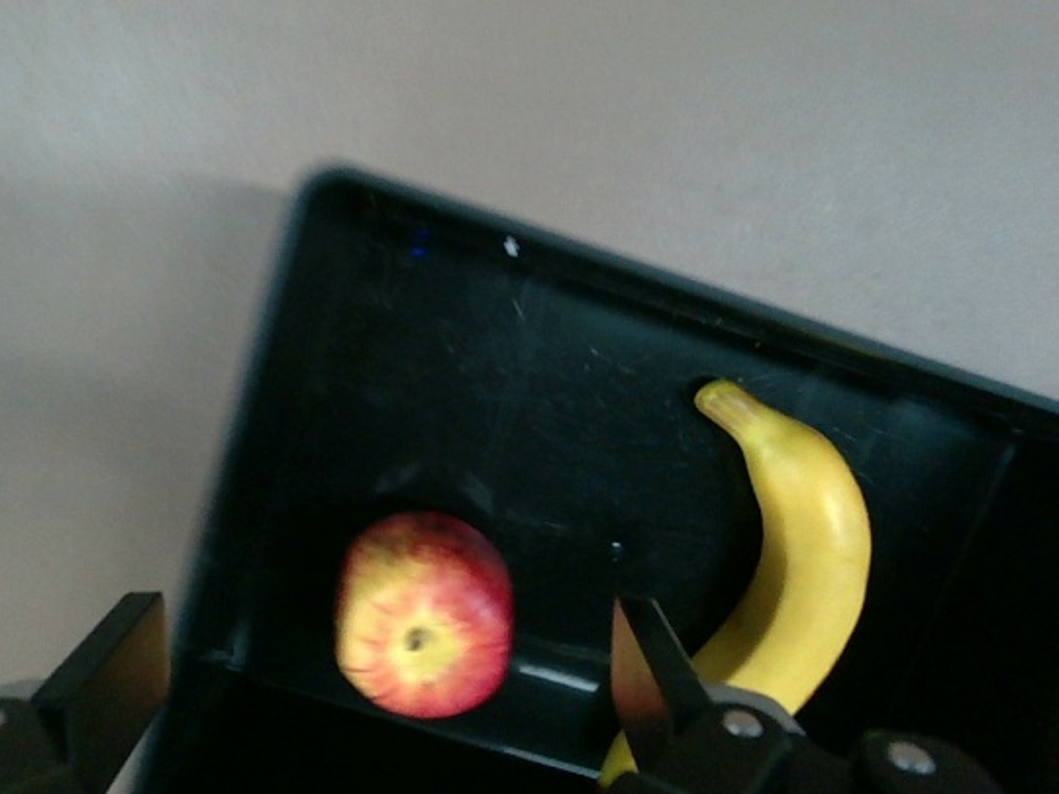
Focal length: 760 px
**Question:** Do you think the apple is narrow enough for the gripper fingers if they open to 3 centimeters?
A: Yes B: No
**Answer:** B

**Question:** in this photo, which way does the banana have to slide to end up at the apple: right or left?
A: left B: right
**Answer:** A

